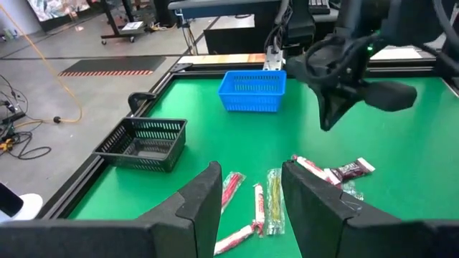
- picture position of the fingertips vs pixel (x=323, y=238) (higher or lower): higher
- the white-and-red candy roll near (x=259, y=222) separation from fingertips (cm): 25.0
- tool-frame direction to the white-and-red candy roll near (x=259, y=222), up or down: down
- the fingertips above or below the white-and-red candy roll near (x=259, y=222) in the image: above
